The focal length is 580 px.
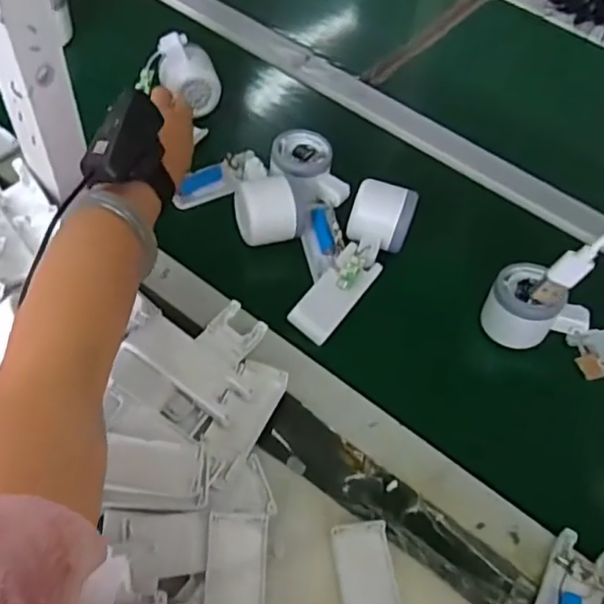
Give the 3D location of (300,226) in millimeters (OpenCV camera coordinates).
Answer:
(-2, -71, 570)

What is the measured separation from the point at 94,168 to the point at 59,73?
0.098 m

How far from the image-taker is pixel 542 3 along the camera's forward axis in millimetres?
857

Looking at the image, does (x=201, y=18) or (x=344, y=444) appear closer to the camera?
(x=344, y=444)

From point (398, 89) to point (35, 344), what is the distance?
831 mm

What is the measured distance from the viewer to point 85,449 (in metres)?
0.289

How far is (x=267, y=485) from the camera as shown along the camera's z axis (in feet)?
1.317

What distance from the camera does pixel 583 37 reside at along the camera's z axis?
83.6 centimetres

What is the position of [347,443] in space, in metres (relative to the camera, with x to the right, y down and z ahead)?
(0.036, 0.113, 0.455)

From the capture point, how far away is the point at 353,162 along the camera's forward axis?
120.2cm

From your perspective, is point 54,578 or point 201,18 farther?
point 201,18

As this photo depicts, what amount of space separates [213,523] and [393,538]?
0.135 m

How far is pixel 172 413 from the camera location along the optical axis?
42.4 cm

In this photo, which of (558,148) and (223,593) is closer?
(223,593)

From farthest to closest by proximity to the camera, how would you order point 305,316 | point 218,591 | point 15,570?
point 305,316, point 218,591, point 15,570

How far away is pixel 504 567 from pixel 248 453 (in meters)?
0.201

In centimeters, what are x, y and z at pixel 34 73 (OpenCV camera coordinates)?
(-19.5, -16.4, 43.2)

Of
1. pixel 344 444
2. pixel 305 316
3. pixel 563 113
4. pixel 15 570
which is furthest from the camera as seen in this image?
pixel 563 113

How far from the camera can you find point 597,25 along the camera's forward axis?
2.764 ft

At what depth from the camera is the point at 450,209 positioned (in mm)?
1151

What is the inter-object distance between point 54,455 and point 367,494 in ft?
0.784

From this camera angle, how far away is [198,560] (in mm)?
358

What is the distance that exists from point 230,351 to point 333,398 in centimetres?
9.2
